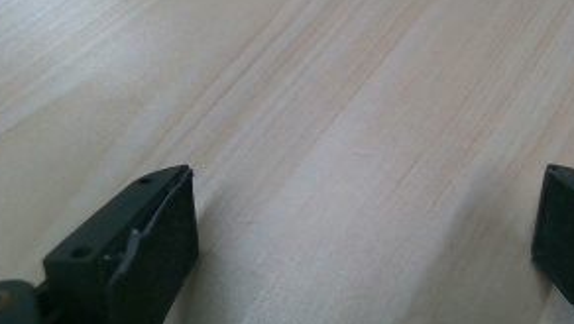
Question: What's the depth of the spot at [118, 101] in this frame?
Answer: Close to 0.134 metres.

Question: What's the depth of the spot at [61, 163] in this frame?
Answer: Close to 0.124 metres.

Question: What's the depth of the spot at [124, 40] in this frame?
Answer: Close to 0.145 metres.

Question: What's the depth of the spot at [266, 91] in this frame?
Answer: Close to 0.131 metres.

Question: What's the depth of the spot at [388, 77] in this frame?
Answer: Close to 0.131 metres.

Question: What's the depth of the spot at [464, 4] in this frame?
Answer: Close to 0.143 metres.

